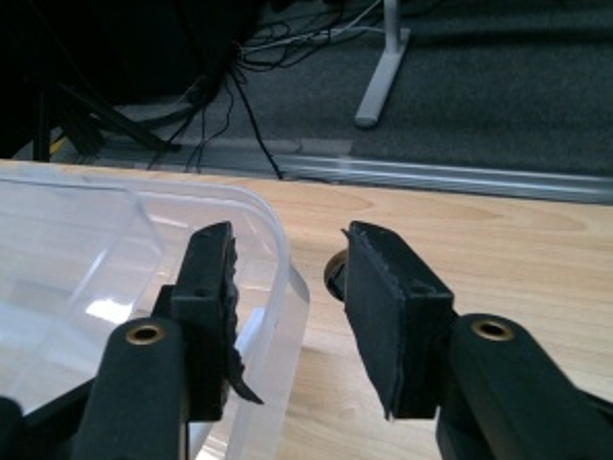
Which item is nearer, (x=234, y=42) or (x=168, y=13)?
(x=168, y=13)

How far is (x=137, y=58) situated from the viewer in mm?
1505

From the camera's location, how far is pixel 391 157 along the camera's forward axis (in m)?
1.314

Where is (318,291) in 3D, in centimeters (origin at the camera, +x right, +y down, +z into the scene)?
(0.8, 4.5, 32.9)

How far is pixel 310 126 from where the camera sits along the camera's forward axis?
145.7cm

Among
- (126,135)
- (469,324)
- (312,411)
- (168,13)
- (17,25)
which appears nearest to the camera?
(469,324)

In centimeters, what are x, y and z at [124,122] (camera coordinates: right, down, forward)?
(-62.3, -36.9, 147.4)

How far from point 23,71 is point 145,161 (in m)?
0.459

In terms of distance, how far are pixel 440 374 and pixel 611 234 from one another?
0.303 m

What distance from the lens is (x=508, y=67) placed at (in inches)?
57.33

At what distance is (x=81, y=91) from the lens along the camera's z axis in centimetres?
140.5

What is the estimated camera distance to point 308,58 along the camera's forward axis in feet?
5.579

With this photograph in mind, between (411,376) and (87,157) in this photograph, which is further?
(87,157)

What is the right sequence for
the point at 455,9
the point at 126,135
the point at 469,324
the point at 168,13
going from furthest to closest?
the point at 455,9, the point at 126,135, the point at 168,13, the point at 469,324

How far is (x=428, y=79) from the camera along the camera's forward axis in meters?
1.493

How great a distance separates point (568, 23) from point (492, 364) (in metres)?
1.805

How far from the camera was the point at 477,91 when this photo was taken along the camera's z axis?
4.641ft

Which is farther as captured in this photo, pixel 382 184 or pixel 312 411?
pixel 382 184

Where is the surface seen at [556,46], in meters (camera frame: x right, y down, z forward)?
(0.765, -0.569, 1.478)

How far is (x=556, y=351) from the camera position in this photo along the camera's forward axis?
0.279m

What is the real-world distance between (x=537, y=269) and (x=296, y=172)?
1.062m

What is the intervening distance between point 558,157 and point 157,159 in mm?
1183

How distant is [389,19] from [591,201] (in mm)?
814
